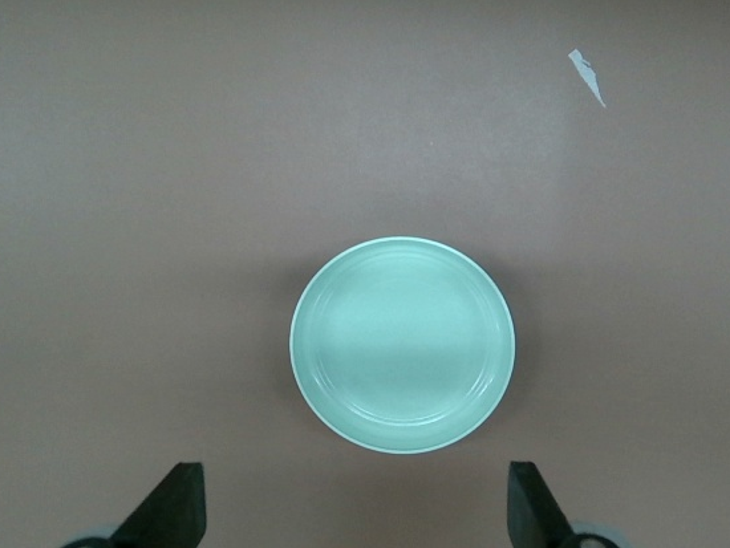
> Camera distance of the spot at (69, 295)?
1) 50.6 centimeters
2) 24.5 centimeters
1)
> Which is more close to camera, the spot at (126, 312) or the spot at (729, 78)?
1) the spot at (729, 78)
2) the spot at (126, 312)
1)
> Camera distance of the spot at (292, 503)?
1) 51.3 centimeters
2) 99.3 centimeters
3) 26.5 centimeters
1)
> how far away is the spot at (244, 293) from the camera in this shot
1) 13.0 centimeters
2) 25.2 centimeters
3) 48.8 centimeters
3)
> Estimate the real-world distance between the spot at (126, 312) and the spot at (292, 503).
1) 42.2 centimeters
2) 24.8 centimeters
2)
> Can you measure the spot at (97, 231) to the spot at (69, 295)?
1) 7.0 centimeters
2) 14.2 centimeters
1)
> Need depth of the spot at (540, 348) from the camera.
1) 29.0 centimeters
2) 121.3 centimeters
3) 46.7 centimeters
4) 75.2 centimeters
3)
